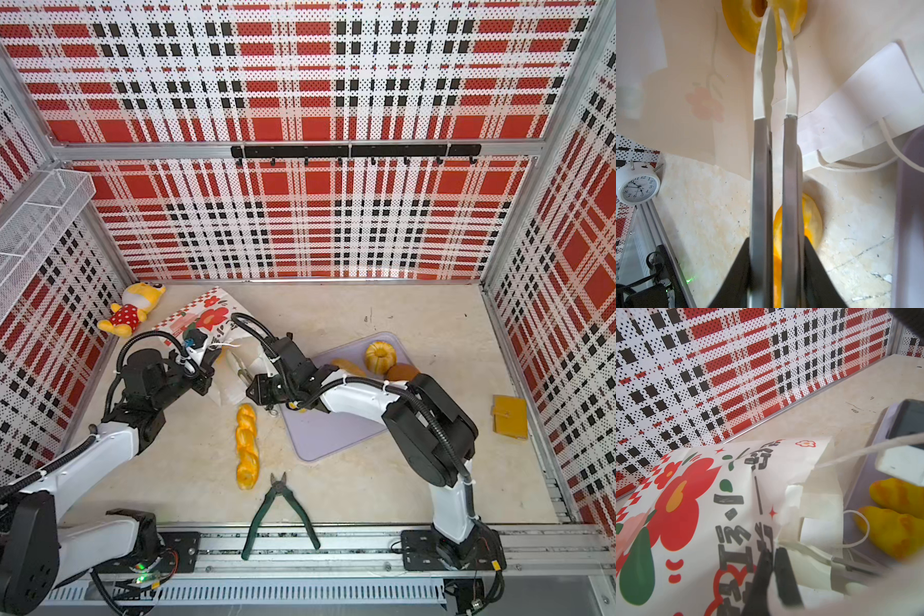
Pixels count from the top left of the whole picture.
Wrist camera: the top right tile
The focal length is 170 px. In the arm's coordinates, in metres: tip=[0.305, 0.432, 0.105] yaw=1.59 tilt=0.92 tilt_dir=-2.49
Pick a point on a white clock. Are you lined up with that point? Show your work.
White clock: at (635, 187)
Going straight down, the gripper lands at: (831, 225)
Error right in the image: about -0.423 m
Error up in the image: about 0.044 m
Image right, in the arm's axes = (cos(yaw), sin(yaw)) = (cos(1.59), sin(1.59)) = (-0.019, 1.000)
Image up, in the arm's axes = (-sin(yaw), cos(yaw)) = (-1.000, -0.019)
Move = error right * image right + error up * image up = -0.423 * (-0.019, 1.000) + 0.044 * (-1.000, -0.019) = (-0.036, -0.424) m
New position = tip + move = (0.305, 0.432) + (-0.036, -0.424) = (0.269, 0.008) m
Distance to move = sqrt((-0.036)^2 + (-0.424)^2) = 0.426 m
Lined up (within 0.02 m)? 0.426 >= 0.02, so no
